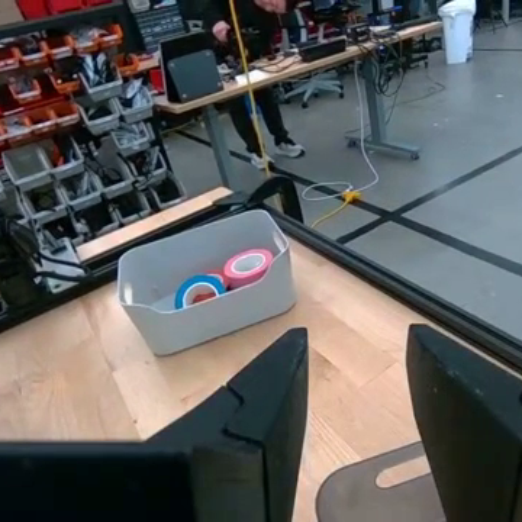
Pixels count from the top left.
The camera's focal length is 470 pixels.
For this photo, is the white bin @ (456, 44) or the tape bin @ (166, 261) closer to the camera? tape bin
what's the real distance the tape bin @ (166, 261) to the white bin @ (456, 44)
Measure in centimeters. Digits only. 515.6
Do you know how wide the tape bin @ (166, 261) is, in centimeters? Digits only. 18.2
